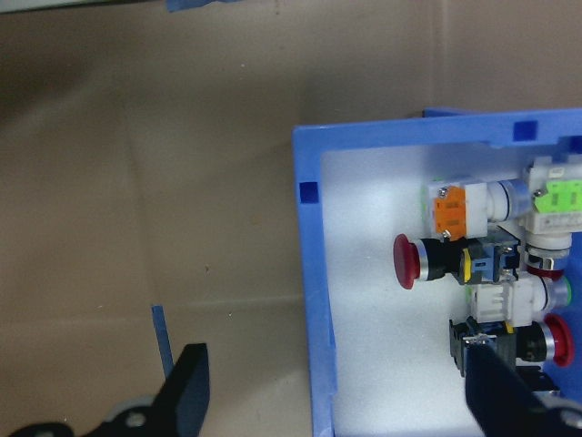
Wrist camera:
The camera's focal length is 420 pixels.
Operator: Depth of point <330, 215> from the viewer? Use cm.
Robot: 31.3cm
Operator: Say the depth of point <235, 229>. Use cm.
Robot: 34.1cm
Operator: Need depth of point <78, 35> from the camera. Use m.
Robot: 0.305m
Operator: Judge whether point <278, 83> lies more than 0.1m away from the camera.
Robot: yes
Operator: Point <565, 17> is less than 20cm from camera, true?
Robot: no
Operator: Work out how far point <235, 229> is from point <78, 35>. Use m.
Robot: 0.182m
